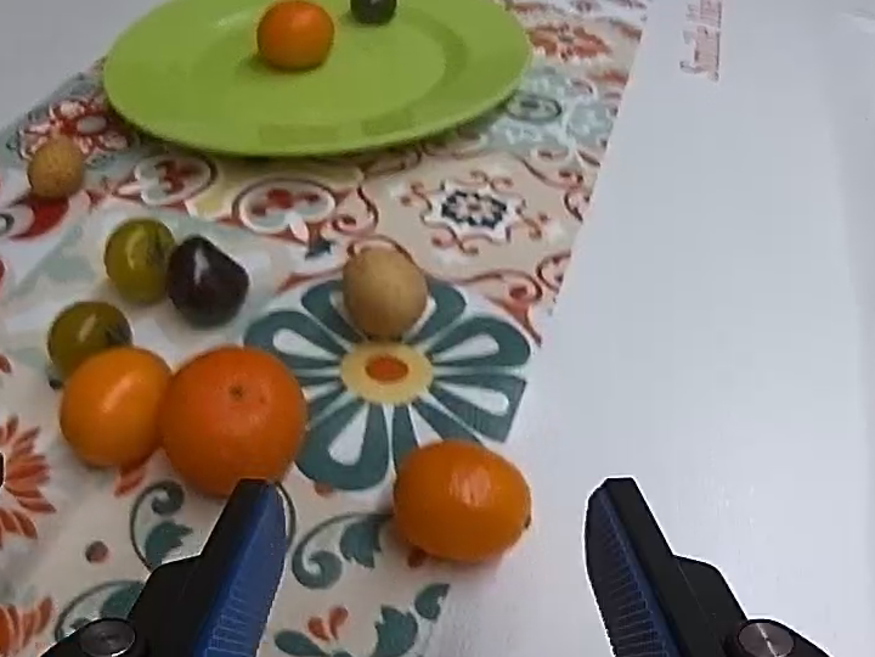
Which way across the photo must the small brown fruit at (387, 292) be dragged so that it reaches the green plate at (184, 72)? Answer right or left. left
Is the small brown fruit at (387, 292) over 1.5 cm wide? yes
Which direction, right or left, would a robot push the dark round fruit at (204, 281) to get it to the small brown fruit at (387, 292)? right
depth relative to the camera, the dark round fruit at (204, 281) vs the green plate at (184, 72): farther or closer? closer
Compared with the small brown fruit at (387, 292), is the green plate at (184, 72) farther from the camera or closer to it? farther
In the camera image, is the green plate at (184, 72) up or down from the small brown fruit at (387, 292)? up
